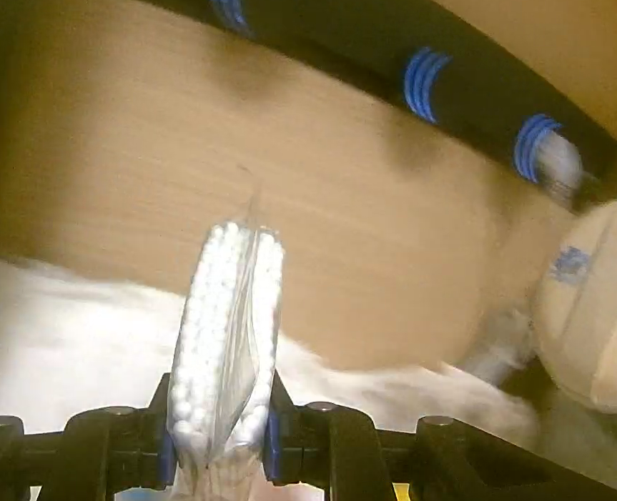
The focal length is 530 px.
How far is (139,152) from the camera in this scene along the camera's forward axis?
378 mm

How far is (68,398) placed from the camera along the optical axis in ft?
1.151

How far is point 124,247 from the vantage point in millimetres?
409

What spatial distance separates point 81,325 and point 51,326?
0.023 metres

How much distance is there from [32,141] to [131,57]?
0.093m

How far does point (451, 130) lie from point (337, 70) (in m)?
0.118

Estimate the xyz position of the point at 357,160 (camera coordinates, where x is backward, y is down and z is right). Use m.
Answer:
(-0.441, -0.073, 0.041)

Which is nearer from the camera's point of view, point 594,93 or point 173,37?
point 173,37

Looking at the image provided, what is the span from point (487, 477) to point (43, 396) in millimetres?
342

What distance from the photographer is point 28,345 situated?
0.342 metres

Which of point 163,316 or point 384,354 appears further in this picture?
point 384,354

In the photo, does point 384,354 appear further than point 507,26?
Yes

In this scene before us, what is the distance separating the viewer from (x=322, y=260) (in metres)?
0.480

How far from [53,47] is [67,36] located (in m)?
0.012

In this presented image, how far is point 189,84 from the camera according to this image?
1.199 ft

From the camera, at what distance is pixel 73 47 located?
32.3cm

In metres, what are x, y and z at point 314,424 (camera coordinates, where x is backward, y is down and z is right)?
(-0.106, 0.035, 0.002)

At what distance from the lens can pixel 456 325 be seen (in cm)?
58.3

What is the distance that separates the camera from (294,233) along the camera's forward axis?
1.496 feet

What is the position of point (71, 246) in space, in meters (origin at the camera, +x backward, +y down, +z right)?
(-0.392, -0.004, -0.181)

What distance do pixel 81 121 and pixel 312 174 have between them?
0.600 ft
